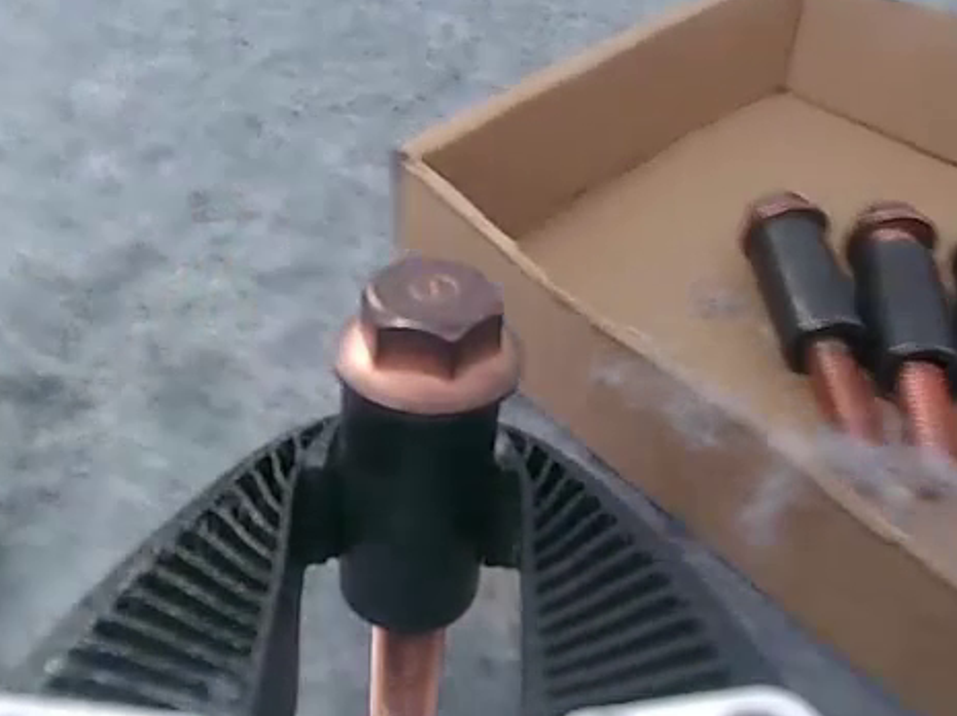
Starting from the middle of the photo, should the arm slide right or left to avoid the bolt located at (805,284)?
Left
Is the bolt located at (805,284) most distant from the left or right edge of the photo?
Left
